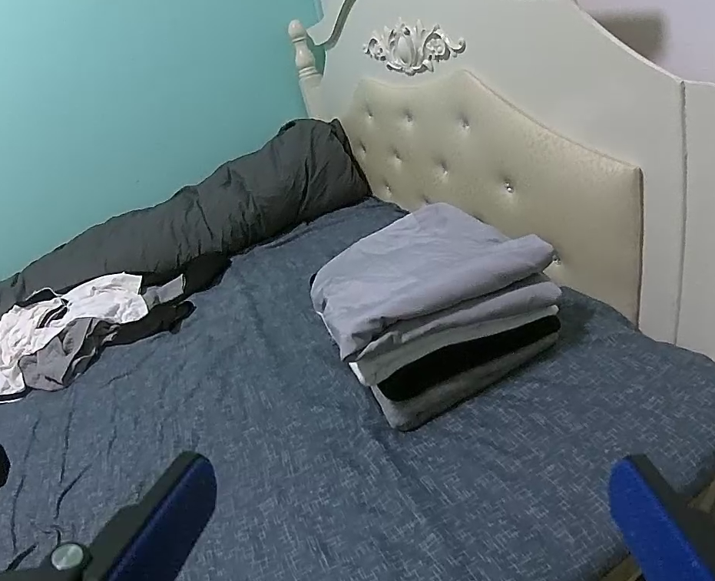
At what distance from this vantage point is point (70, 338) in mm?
944

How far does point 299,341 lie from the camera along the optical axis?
2.570 feet

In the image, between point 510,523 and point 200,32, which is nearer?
point 510,523

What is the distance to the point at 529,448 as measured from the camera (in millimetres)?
429

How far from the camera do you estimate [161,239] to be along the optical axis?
1.163 meters

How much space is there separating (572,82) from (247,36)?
1.160 meters

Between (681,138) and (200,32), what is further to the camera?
(200,32)

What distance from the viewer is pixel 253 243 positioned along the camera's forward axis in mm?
1208

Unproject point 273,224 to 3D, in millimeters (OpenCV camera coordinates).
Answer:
(-215, -169, 1189)

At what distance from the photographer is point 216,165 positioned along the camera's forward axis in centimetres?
143.9

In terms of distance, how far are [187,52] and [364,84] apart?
0.667m

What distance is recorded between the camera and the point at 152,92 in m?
1.285

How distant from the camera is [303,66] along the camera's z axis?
4.555 feet

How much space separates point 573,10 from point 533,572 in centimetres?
59.4

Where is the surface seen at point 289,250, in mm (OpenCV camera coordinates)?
(-167, -98, 1141)

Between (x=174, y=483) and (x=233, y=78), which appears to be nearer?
(x=174, y=483)

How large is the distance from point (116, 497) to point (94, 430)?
7.72 inches

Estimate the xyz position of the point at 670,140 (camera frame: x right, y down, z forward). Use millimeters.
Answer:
(328, -169, 406)

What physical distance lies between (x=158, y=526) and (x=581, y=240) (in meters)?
0.625

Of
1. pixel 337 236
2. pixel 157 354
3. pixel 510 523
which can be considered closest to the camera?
pixel 510 523

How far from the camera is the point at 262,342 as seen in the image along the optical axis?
81.6cm

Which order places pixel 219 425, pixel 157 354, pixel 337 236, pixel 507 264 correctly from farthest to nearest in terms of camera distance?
pixel 337 236 > pixel 157 354 > pixel 219 425 > pixel 507 264

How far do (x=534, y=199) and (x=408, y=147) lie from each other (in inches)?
14.88
